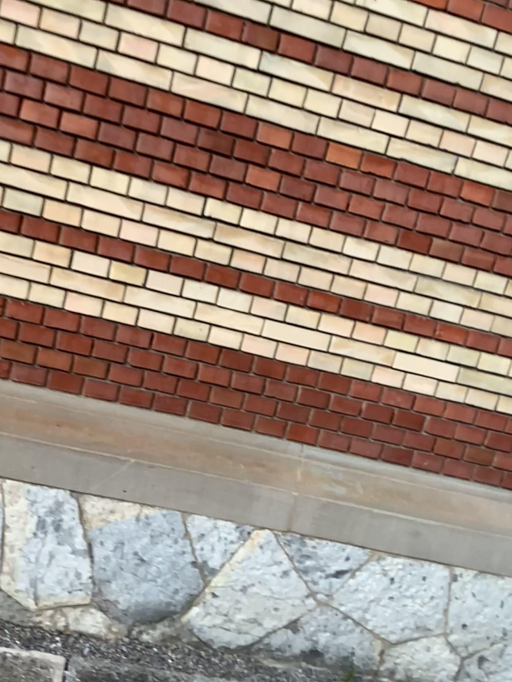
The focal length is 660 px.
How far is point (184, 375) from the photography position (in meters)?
2.35

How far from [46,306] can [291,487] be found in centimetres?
108

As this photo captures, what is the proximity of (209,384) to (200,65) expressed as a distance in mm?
1082

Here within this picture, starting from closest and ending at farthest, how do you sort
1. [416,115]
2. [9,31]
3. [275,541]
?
[9,31], [416,115], [275,541]

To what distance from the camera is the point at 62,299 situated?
2241 mm

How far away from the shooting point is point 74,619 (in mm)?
2370

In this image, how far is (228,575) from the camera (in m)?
2.41

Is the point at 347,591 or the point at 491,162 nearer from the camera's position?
the point at 491,162

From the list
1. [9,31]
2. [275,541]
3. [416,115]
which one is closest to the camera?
[9,31]

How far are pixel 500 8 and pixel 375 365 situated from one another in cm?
128

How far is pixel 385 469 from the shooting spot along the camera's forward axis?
2.51 meters

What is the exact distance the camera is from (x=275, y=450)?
2432mm

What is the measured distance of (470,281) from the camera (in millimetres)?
2392

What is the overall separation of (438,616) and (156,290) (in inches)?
64.7

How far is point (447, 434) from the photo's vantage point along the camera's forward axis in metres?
2.53

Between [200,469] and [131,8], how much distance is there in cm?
155

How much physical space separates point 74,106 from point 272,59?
0.66 meters

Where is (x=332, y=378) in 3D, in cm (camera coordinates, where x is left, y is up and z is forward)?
(-28, -14, 243)

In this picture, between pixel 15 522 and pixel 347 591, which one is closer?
pixel 15 522

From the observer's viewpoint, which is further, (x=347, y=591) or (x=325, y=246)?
(x=347, y=591)

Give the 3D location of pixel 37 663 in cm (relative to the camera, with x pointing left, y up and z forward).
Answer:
(72, -106, 216)

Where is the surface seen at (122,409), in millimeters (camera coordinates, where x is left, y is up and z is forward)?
(476, -244, 2341)

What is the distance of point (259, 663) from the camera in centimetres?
246
